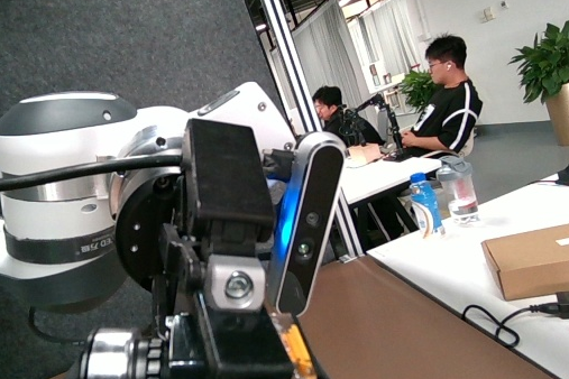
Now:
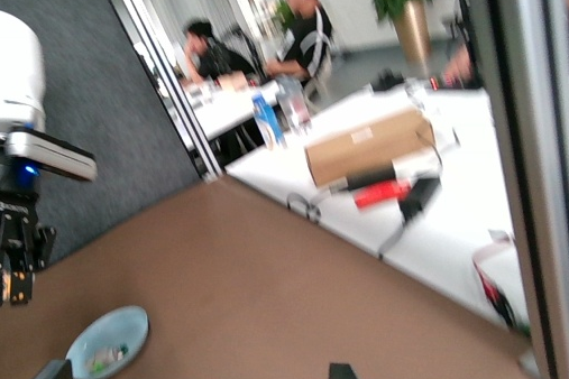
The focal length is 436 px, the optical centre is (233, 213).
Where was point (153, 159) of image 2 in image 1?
hidden
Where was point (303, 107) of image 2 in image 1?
[471, 191]
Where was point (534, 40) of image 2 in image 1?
out of view
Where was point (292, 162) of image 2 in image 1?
[457, 256]
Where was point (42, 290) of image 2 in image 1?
hidden
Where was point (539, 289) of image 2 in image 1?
out of view
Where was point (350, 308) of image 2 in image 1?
out of view
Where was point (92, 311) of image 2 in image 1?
out of view
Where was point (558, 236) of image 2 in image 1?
out of view
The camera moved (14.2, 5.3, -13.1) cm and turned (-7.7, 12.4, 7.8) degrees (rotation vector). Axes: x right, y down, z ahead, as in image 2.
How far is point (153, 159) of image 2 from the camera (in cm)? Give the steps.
Same point in image 1: hidden, so can't triangulate
Estimated depth ≈ 149.5 cm
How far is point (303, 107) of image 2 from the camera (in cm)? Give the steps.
Same point in image 1: (471, 191)
Lens distortion: small
Without the rotation = (471, 191) rotated by (7.7, -12.4, -7.8) degrees = (355, 112)
Shift in x = 355 - 303 = 52 px
Pixels from centre = 355 - 233 = 122 px
Depth = (focal length × move right - pixels from centre × move ahead) / shift = (436 × 14.2 - 122 × (-13.1)) / 52 = (6191.2 - (-1598.2)) / 52 = 7789.4 / 52 = 149.8 cm
